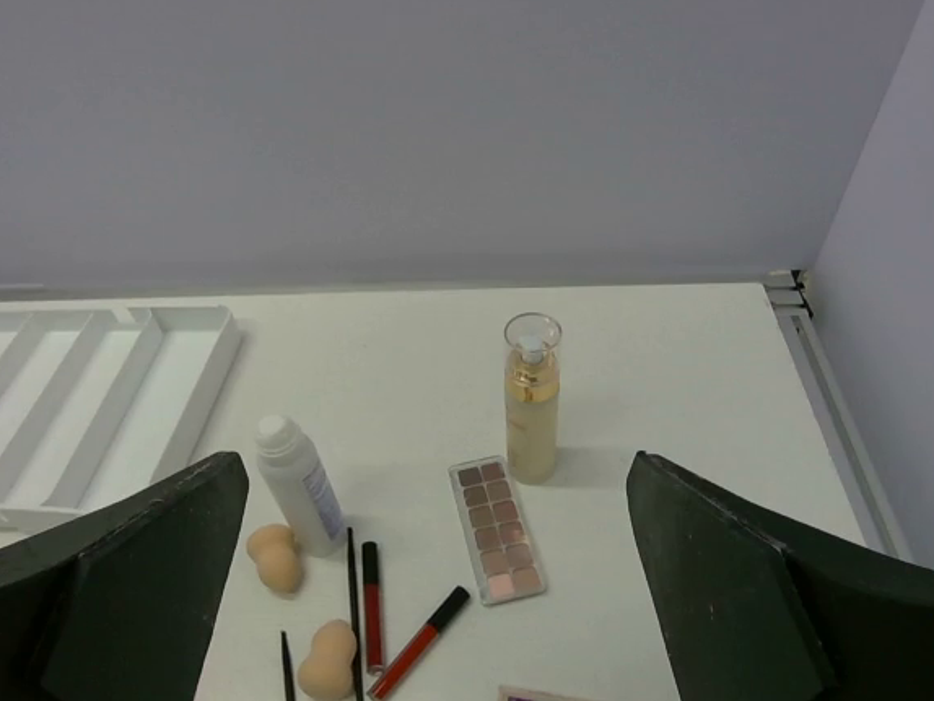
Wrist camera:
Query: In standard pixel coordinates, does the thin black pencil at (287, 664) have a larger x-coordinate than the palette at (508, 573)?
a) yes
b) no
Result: b)
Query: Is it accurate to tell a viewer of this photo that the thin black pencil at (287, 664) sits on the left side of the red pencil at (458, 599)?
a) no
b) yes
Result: b)
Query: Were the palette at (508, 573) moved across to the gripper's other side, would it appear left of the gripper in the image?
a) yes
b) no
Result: a)
